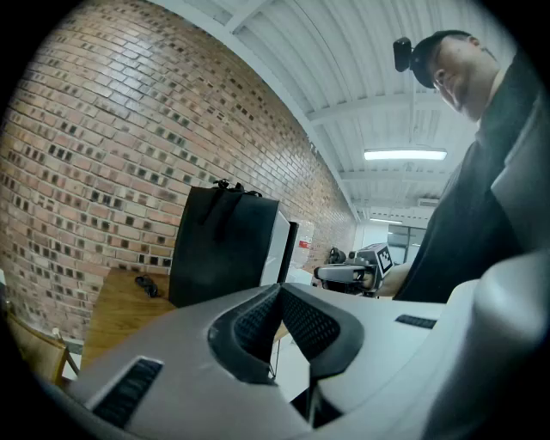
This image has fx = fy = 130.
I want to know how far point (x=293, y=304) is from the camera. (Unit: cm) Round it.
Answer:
Roughly 9 cm from the viewpoint.
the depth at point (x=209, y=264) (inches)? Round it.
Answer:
I'd say 15 in.
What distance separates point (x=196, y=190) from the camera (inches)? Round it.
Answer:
I'd say 17 in.
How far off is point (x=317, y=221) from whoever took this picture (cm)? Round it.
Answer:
Somewhere near 207 cm.
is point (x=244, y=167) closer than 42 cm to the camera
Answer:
Nope
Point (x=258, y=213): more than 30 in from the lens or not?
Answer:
Nope
